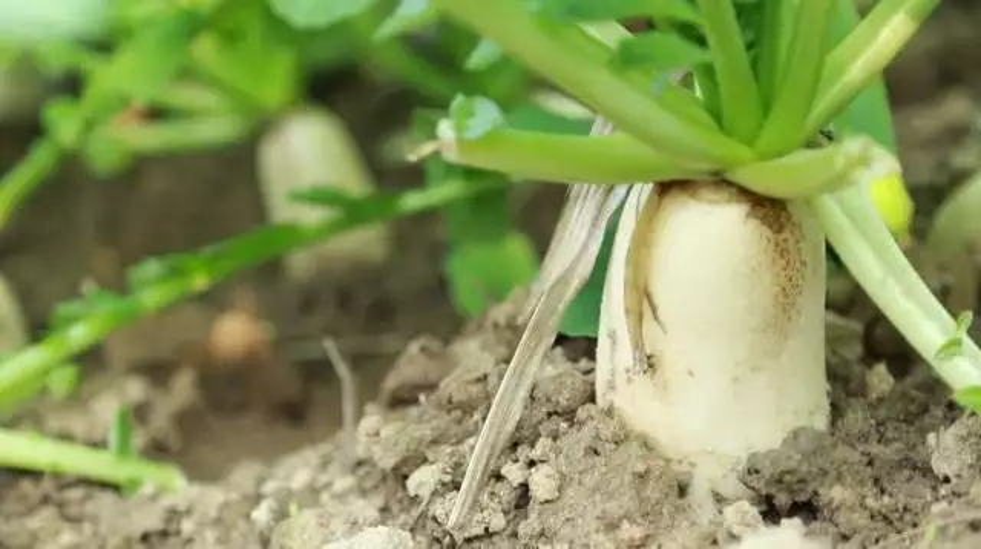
Along the viewing direction, how far away is the green stem at column 563, row 155? Report lengths in cm. 62.9
Please compute the straight-line distance between the white radish at column 713, row 325 and the green stem at column 563, row 155. Report lengths in cm. 7.7
If you stretched a string from point column 564, row 453 straight to point column 707, row 445, how long would it be? Report lengths in cm. 4.5
